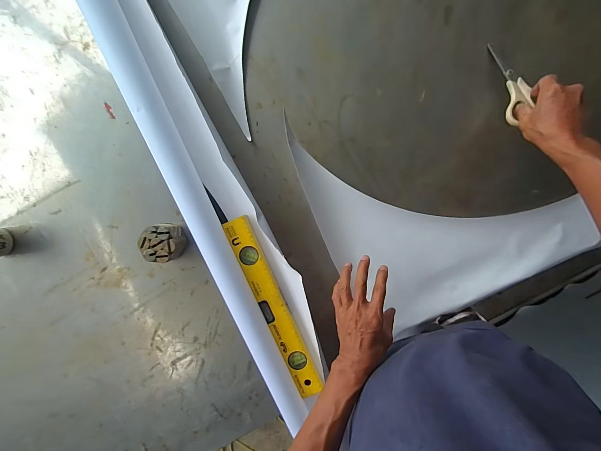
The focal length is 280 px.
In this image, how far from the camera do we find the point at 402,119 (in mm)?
542

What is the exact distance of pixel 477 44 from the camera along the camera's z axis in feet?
1.72

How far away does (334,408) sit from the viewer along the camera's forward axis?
0.41m

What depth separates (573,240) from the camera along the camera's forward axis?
0.54 metres

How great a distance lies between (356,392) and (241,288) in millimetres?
267

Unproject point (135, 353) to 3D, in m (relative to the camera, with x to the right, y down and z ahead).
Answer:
(-0.352, 0.273, 0.598)

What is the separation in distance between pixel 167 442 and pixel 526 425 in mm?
678

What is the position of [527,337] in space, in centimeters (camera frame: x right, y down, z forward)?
(97.7, 48.3, 120.6)

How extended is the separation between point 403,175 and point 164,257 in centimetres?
49.4

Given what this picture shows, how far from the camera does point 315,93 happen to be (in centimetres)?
54.4

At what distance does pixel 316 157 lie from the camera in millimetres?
557

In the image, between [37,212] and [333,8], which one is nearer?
[333,8]

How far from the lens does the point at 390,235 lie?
1.827 ft

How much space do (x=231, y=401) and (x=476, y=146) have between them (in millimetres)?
714

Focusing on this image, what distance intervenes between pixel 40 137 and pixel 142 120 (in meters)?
0.25

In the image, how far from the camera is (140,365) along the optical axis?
59.6cm

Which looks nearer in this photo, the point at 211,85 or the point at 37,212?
the point at 211,85

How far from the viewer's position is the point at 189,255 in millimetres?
582

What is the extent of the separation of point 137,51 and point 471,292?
2.577 ft

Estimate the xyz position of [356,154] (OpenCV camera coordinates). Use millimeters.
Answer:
(111, -139, 553)
